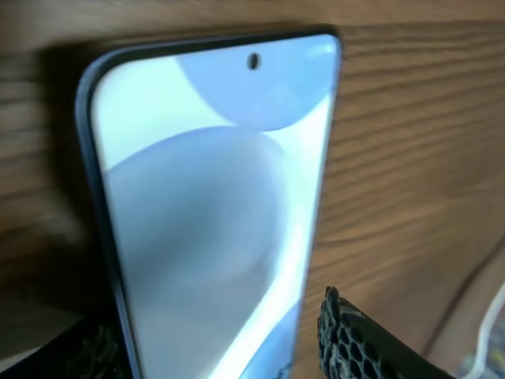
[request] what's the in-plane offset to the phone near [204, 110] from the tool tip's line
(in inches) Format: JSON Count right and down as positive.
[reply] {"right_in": -0.2, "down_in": -2.2}
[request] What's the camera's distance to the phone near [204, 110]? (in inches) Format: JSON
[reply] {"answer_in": 2.9}
